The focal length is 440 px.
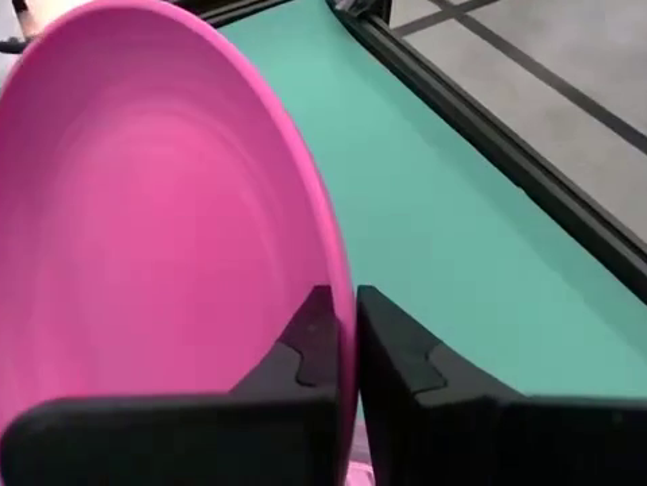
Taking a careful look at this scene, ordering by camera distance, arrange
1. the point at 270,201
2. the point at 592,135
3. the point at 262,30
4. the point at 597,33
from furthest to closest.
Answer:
the point at 597,33 → the point at 592,135 → the point at 262,30 → the point at 270,201

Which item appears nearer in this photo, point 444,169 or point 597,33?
point 444,169

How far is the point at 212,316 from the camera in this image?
0.450 feet

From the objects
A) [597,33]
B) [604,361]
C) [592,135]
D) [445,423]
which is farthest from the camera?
[597,33]

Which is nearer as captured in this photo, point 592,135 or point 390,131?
point 390,131

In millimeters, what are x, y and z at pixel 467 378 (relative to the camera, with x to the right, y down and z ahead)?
(21, 20, 65)

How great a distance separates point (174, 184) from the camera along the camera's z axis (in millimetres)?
139

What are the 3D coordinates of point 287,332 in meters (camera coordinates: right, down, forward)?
(-0.007, 0.016, 0.079)

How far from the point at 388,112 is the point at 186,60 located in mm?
262

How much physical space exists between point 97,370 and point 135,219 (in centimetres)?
6.0

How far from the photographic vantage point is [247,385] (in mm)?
62

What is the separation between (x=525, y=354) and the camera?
0.255 metres

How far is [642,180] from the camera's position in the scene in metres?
1.474

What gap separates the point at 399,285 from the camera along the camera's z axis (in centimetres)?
27.8

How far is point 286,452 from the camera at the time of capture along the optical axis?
0.036 meters

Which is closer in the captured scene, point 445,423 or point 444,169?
point 445,423

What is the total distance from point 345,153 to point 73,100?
0.219m

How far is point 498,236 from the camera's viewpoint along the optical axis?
0.297 m

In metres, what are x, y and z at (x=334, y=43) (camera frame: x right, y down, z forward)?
(0.010, -0.187, 0.411)

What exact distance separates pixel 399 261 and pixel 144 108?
0.191m

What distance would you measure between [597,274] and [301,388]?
28.2 cm

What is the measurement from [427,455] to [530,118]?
1.813 m

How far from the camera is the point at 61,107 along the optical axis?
148 millimetres
